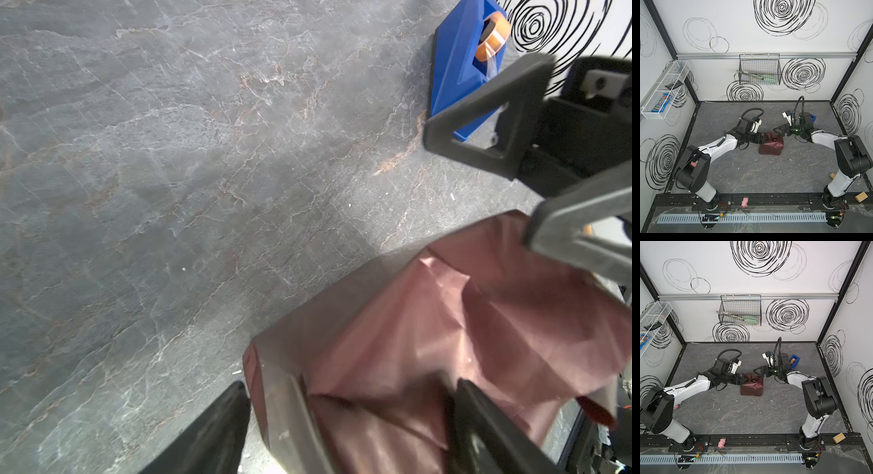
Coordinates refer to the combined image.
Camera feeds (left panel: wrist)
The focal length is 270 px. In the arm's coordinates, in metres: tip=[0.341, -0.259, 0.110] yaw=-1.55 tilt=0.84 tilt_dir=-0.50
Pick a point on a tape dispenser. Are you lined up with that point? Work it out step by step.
Tape dispenser: pixel (459, 69)
Going straight down, the gripper lands at: (352, 390)
Gap right in the image ≈ 0.176 m
Gap up in the image ≈ 0.266 m
Image right, in the arm's axes = (cos(yaw), sin(yaw)) = (cos(-1.55), sin(-1.55)) = (0.021, -1.000)
Image up, in the arm's axes = (-sin(yaw), cos(yaw)) = (1.000, 0.021)
Move = gap right * image right + gap up * image up = 0.176 * (0.021, -1.000) + 0.266 * (1.000, 0.021) = (0.270, -0.170) m
Goal = tip + move = (0.341, -0.259) + (0.270, -0.170) = (0.611, -0.429) m
Length of the move = sqrt(0.270^2 + (-0.170)^2) = 0.319 m
Lined up (within 0.02 m)? 0.319 >= 0.02, so no
